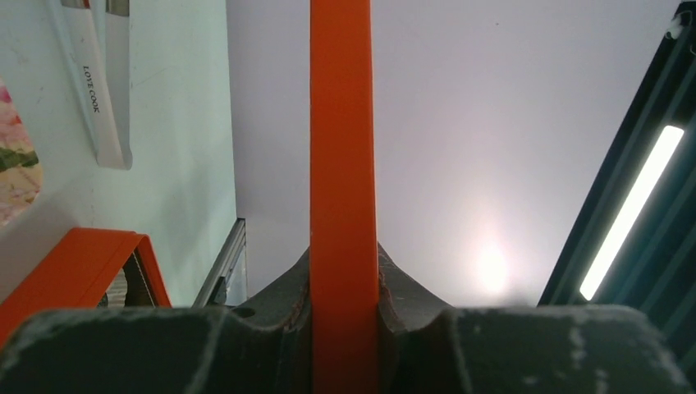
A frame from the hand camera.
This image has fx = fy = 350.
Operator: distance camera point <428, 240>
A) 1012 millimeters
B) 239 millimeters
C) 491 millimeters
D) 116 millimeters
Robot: A
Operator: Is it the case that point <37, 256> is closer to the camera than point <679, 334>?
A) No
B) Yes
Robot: B
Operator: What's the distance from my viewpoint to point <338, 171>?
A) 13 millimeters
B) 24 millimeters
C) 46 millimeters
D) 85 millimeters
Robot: D
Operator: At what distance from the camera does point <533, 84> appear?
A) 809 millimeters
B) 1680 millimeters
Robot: A
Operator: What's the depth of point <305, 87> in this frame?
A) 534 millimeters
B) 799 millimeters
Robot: B
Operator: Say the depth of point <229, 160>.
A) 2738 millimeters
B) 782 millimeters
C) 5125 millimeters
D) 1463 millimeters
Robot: B
